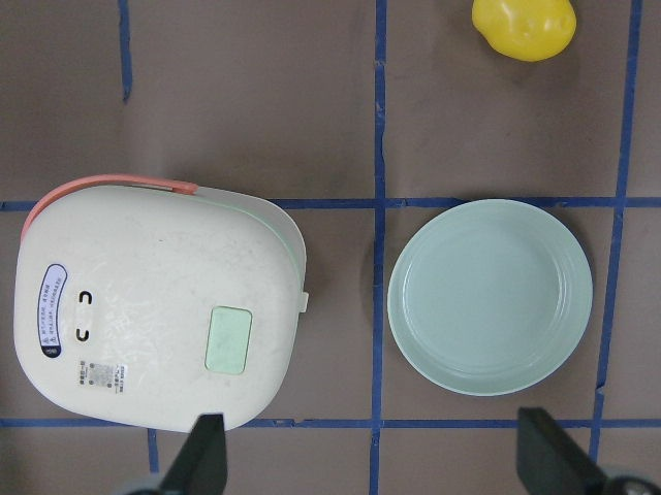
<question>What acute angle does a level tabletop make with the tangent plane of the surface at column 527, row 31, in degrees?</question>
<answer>Approximately 25°</answer>
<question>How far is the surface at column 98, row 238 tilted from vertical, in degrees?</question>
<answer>Approximately 81°</answer>
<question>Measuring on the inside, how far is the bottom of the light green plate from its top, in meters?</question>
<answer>Approximately 0.013 meters</answer>
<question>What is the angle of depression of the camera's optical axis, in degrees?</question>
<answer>Approximately 80°</answer>
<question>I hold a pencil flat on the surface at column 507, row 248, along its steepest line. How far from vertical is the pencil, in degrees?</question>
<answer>Approximately 87°</answer>
